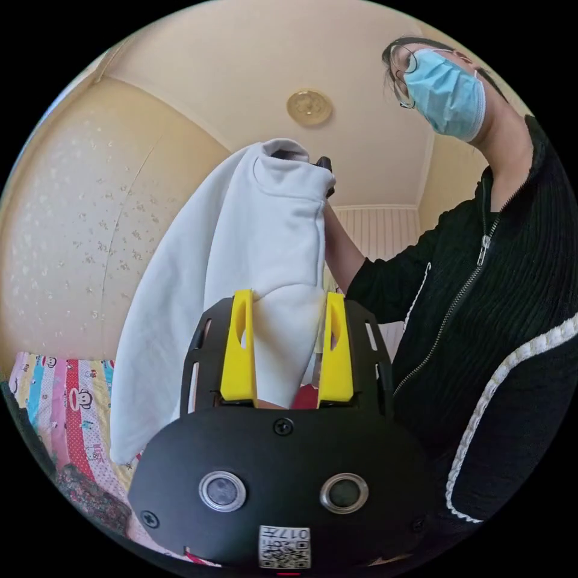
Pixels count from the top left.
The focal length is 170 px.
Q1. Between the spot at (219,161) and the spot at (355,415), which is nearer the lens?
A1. the spot at (355,415)

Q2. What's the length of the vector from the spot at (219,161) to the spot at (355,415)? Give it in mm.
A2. 2505 mm

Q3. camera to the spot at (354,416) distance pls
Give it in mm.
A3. 48 mm

